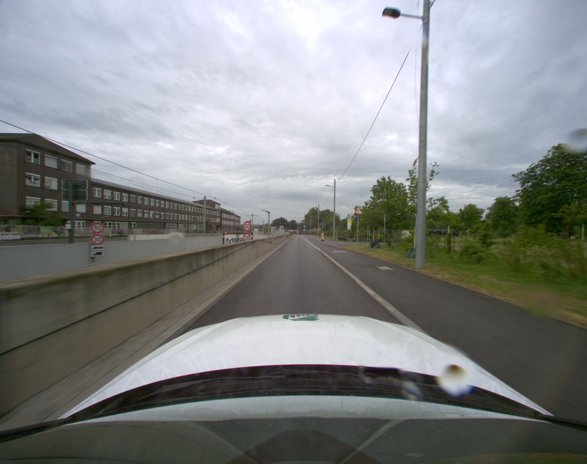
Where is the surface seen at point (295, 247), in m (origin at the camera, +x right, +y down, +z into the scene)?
(-0.16, 1.62, 21.77)

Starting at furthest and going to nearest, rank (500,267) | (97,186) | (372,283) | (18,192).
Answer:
(97,186) → (18,192) → (500,267) → (372,283)

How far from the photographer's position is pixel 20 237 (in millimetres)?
31993

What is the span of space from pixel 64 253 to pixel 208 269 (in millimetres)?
10739

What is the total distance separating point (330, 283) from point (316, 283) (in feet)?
1.32

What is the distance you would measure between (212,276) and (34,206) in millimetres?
49985

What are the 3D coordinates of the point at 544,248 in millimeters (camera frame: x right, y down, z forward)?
(8705, 634, 7739)

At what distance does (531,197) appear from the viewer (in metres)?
30.8

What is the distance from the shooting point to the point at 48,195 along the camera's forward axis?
38933mm

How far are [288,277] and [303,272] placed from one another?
102cm

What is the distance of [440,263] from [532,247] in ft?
19.6

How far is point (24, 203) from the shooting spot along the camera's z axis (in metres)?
35.4

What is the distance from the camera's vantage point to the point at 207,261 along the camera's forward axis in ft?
18.0

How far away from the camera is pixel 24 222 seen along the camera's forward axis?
1404 inches

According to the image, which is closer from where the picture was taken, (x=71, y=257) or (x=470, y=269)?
(x=470, y=269)

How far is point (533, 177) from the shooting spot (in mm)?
31444

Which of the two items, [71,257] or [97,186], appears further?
[97,186]

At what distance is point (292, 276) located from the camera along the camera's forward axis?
7.39m

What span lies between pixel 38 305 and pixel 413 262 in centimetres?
1073

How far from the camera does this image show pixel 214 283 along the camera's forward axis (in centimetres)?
592

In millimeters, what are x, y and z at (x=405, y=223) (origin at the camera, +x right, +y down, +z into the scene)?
(28585, -1915, 58366)

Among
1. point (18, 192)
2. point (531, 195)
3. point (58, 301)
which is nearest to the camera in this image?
point (58, 301)

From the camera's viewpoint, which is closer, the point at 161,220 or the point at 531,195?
the point at 531,195
